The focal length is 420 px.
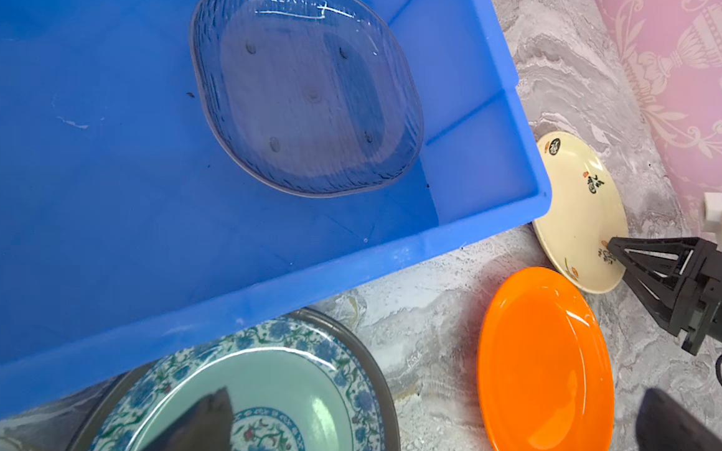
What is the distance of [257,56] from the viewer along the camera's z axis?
27.0 centimetres

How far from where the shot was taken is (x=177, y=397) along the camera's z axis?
220 mm

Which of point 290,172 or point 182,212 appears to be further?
point 290,172

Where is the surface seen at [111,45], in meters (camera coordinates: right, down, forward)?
(-0.128, -0.090, 0.236)

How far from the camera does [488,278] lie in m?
0.329

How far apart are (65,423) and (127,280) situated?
55 millimetres

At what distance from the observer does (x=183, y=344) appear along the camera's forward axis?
0.138 metres

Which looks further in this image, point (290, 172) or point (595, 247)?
point (595, 247)

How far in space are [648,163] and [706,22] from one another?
20.6 centimetres

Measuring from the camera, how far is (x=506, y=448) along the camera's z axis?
11.22 inches

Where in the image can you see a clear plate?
[307, 86]

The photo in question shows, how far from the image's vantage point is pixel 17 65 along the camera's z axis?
21.6cm

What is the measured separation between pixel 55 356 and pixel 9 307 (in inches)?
3.76

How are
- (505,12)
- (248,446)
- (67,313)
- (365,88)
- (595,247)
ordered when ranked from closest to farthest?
(67,313)
(248,446)
(365,88)
(595,247)
(505,12)

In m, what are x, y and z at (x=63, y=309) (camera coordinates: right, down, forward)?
(-0.121, 0.031, 0.206)

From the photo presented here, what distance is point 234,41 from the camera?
26.4cm

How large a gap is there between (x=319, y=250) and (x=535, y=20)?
0.382 metres

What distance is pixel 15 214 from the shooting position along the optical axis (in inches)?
8.04
